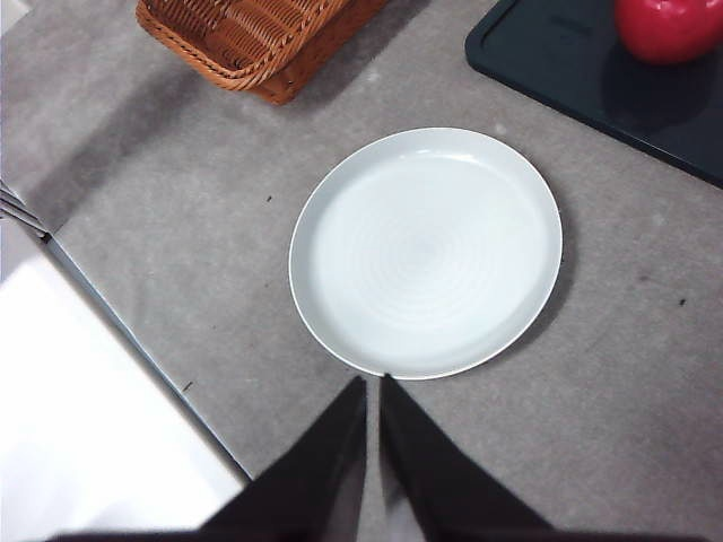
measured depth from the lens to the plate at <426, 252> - 355 millimetres
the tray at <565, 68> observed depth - 379 millimetres
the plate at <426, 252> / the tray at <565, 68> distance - 174 millimetres
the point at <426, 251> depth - 355 millimetres
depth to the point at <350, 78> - 441 millimetres
